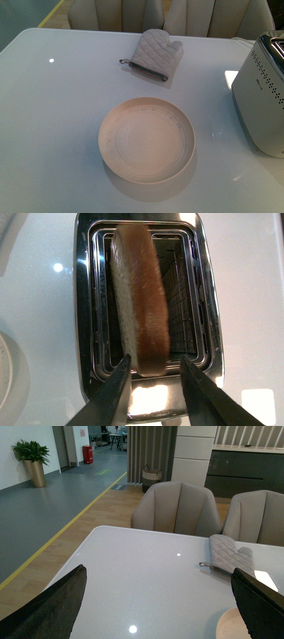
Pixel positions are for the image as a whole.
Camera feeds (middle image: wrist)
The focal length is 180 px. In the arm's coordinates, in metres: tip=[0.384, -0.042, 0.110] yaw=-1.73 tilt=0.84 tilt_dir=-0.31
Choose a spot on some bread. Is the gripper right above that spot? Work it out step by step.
Bread: pixel (142, 301)
Where the gripper would land: (152, 362)
Error right in the image ≈ -0.009 m
Error up in the image ≈ 0.034 m
Image right, in the arm's axes = (cos(yaw), sin(yaw)) = (cos(-1.73), sin(-1.73)) = (-0.159, -0.987)
Image up, in the arm's axes = (-sin(yaw), cos(yaw)) = (0.987, -0.159)
Move = error right × image right + error up × image up = -0.009 × (-0.159, -0.987) + 0.034 × (0.987, -0.159) = (0.035, 0.003) m
Target = tip + move = (0.384, -0.042) + (0.035, 0.003) = (0.419, -0.039) m
Distance to move = √(0.035² + 0.003²) = 0.035 m
Lined up (within 0.02 m)? 0.035 ≥ 0.02, so no
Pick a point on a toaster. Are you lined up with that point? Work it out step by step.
Toaster: pixel (87, 301)
Where the gripper would land: (152, 362)
Error right in the image ≈ -0.052 m
Error up in the image ≈ 0.060 m
Image right, in the arm's axes = (cos(yaw), sin(yaw)) = (cos(-1.73), sin(-1.73)) = (-0.159, -0.987)
Image up, in the arm's axes = (-sin(yaw), cos(yaw)) = (0.987, -0.159)
Move = error right × image right + error up × image up = -0.052 × (-0.159, -0.987) + 0.060 × (0.987, -0.159) = (0.067, 0.042) m
Target = tip + move = (0.384, -0.042) + (0.067, 0.042) = (0.451, 0.000) m
Distance to move = √(0.067² + 0.042²) = 0.079 m
Lined up (within 0.02 m)? 0.079 ≥ 0.02, so no
